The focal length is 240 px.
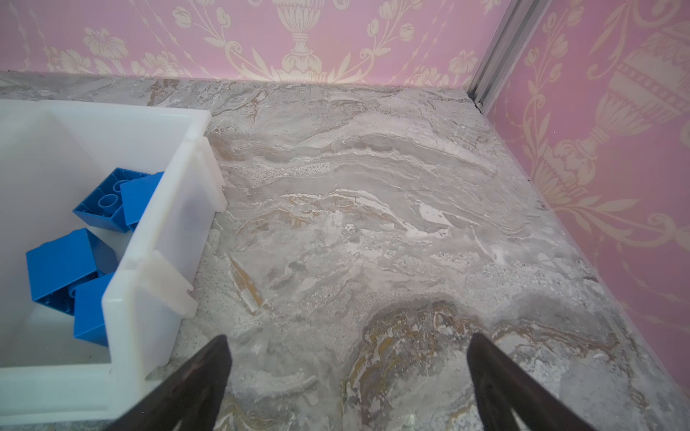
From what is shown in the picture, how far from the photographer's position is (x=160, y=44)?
0.353 metres

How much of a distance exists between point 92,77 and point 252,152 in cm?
27.5

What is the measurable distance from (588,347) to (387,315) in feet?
0.526

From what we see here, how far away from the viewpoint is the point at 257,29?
1.155 ft

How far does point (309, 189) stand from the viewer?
0.259 metres

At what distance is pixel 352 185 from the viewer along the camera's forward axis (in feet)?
0.877

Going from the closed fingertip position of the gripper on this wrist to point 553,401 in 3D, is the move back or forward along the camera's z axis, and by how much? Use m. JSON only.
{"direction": "back", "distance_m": 0.032}

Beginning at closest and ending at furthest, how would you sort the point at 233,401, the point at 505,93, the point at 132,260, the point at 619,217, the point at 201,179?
the point at 132,260 → the point at 233,401 → the point at 201,179 → the point at 619,217 → the point at 505,93

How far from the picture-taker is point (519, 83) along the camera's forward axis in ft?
1.261

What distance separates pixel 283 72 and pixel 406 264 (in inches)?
13.97

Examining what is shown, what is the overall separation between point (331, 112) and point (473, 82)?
28.1cm

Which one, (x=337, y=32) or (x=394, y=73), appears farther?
(x=394, y=73)

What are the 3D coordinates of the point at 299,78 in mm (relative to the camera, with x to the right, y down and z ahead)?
(-81, -209, 411)

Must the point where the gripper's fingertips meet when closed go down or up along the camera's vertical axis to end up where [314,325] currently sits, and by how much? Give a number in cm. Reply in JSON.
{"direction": "down", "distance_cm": 3.1}

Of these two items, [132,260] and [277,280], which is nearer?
[132,260]

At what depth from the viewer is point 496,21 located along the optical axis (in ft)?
1.237

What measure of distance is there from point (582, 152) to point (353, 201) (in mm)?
293

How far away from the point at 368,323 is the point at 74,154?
258 mm

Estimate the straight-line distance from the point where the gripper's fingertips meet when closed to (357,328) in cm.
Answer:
9.6

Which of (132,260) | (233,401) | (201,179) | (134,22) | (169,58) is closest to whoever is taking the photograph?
(132,260)

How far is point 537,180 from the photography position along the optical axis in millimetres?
360

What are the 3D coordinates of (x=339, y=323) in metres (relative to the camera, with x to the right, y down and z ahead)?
(-0.006, 0.081, 0.185)

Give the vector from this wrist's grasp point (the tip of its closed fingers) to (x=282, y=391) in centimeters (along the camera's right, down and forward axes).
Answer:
(-4.1, 6.0, 6.4)

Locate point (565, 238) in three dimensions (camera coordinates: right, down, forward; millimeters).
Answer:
(226, 28, 251)

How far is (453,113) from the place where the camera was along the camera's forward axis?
0.371 meters

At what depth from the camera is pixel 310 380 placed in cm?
16.3

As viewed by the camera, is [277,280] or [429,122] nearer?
[277,280]
